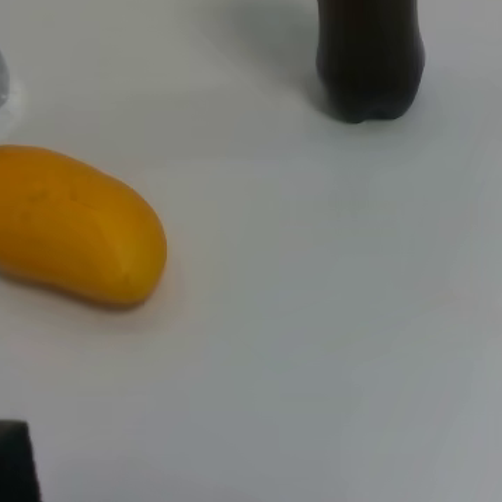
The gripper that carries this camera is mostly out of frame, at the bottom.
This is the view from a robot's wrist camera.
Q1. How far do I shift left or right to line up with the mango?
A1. Around 5.5 in left.

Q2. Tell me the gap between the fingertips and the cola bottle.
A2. Estimated at 14.8 in.

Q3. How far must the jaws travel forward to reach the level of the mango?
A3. It's 11.1 in.

